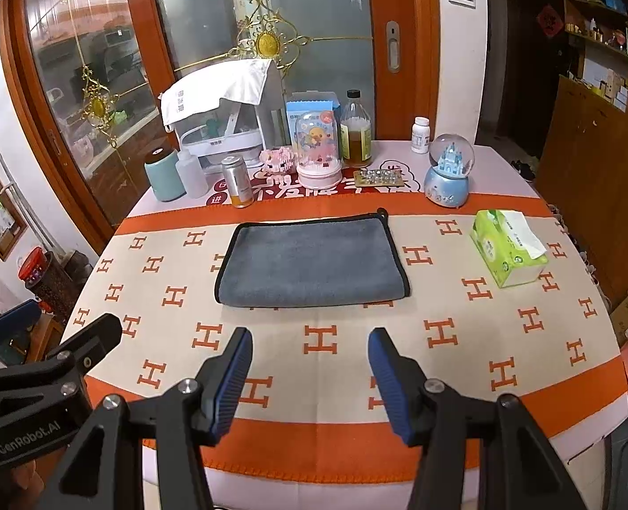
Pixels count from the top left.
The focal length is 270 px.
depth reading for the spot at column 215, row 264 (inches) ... 19.0
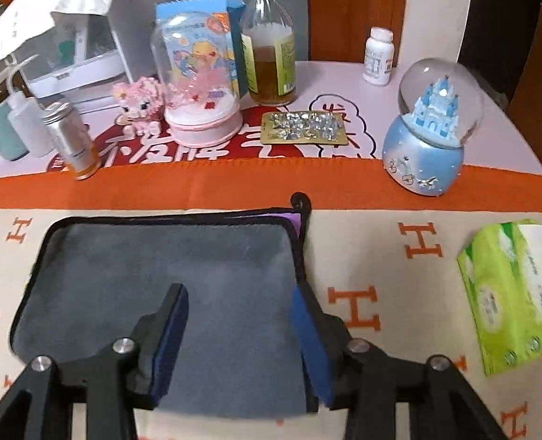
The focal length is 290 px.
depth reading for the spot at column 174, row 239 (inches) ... 10.8
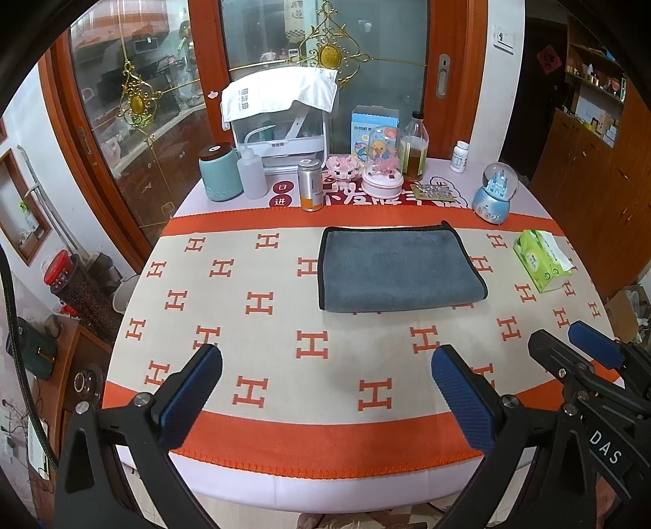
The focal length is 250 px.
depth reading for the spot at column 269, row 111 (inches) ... 19.2
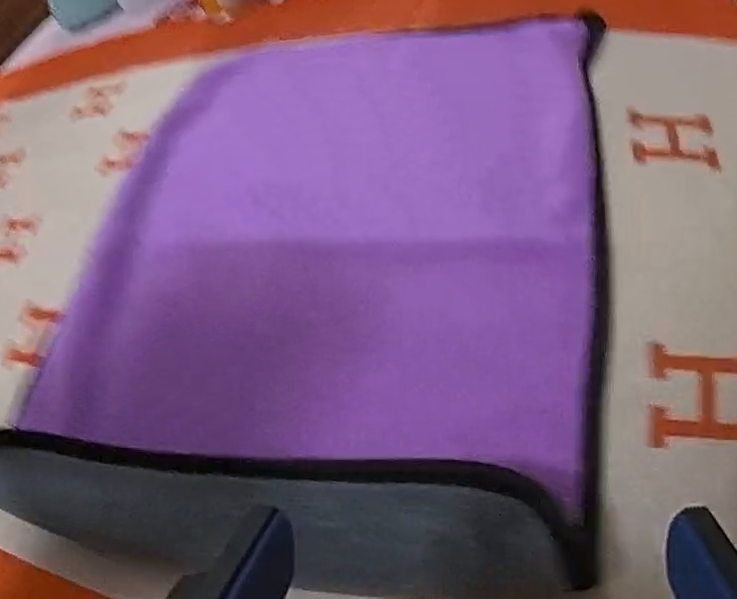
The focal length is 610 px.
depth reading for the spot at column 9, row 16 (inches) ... 39.5
